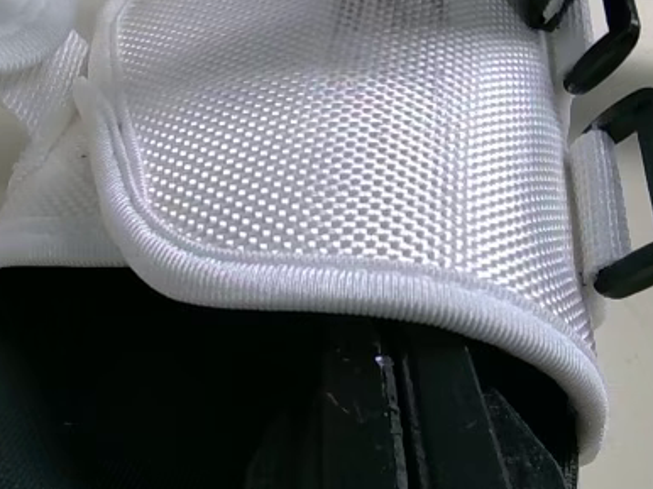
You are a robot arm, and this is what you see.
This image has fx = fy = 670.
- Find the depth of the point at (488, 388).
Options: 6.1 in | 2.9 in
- 2.9 in
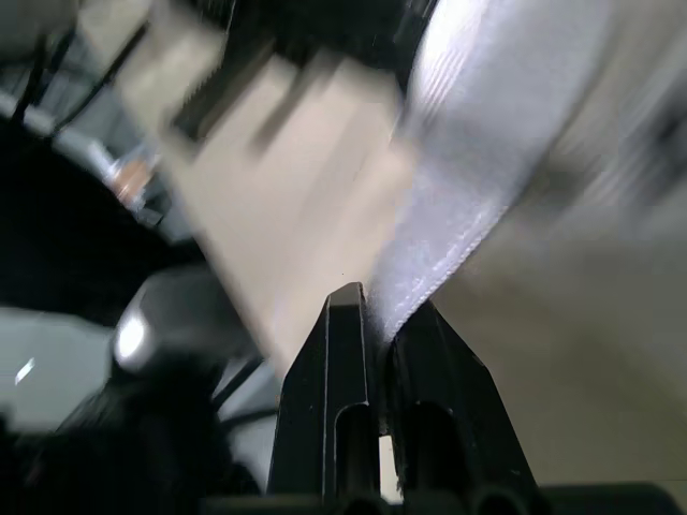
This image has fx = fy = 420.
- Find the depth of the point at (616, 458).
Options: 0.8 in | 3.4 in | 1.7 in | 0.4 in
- 3.4 in
